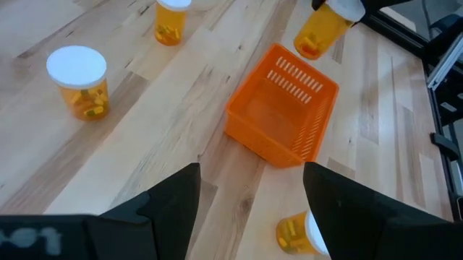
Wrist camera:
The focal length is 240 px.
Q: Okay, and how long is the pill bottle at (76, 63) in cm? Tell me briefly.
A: It's 7.4 cm long.
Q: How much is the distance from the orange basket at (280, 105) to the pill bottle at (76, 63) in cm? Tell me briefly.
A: Close to 25.8 cm.
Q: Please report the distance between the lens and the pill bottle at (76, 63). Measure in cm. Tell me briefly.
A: About 20.2 cm.
